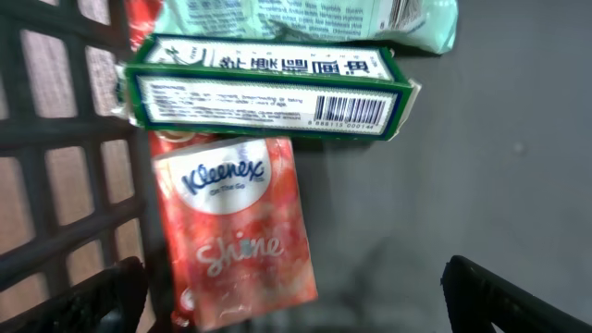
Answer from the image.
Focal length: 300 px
Operator: How far ahead, along the approach direction, is the barcode near (338,109) from the gripper fingers? No need to be exact. Tell me briefly.
Robot: Approx. 0.03m.
Operator: Move the jaws to point at the barcode near (338,109): how far each way? No need to be exact. Tell me briefly.
Robot: 0.02m to the right and 0.04m up, roughly.
